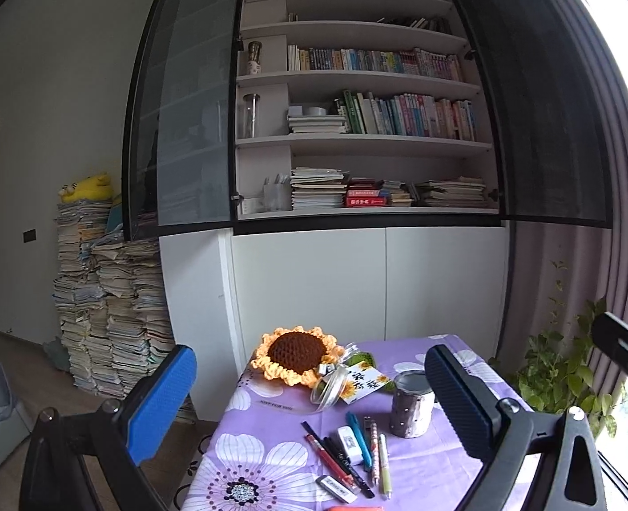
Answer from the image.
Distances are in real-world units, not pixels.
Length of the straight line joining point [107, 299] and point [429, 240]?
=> Around 135.6 cm.
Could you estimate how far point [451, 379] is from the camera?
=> 8.1 cm.
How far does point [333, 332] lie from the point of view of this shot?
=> About 93.4 cm.
